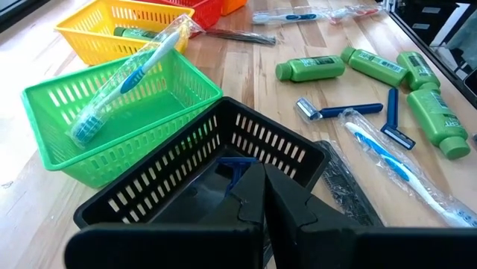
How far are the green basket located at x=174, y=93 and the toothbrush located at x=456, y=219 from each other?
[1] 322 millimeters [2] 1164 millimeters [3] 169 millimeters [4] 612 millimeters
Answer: 1
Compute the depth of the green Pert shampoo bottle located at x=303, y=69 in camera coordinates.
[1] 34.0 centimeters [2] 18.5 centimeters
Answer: 1
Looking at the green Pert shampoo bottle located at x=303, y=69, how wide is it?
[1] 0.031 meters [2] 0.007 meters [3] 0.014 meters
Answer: 1
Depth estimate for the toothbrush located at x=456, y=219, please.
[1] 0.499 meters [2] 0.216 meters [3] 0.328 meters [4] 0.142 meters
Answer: 2
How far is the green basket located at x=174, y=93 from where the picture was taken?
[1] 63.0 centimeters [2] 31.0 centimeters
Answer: 2
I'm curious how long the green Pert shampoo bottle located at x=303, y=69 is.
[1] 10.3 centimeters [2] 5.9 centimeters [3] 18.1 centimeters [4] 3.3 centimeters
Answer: 1
